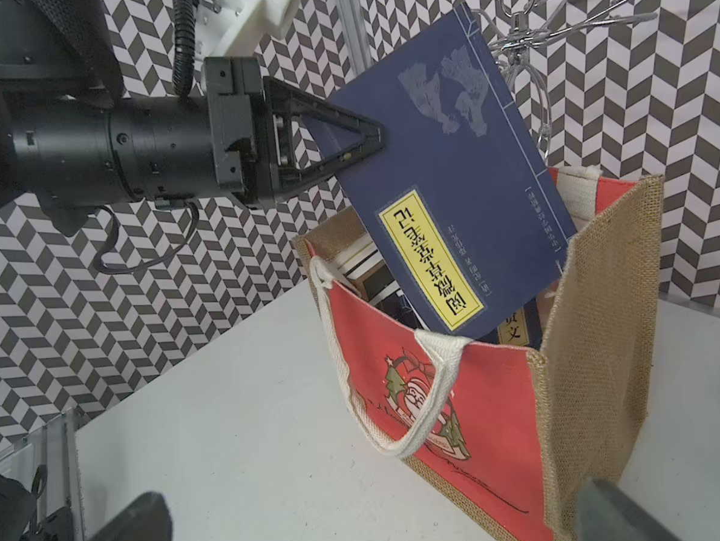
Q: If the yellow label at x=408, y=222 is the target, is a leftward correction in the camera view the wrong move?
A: Yes.
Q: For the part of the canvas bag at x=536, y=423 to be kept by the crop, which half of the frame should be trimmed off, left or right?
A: Left.
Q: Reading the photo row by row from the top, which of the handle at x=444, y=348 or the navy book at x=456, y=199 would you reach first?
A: The navy book.
